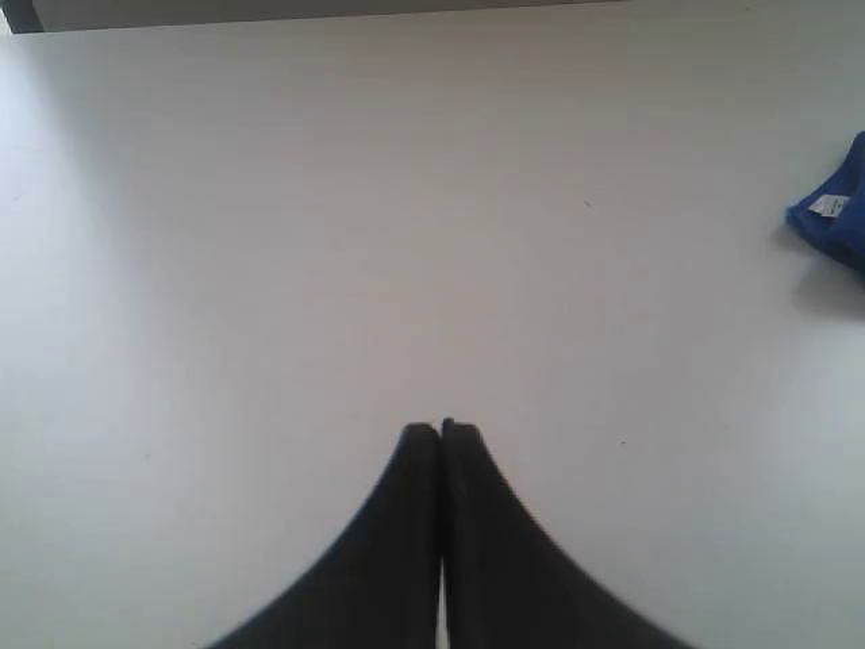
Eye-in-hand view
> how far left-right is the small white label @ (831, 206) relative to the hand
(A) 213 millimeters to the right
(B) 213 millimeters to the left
(A)
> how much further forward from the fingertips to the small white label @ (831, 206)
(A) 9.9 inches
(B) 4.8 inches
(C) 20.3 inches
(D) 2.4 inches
(A)
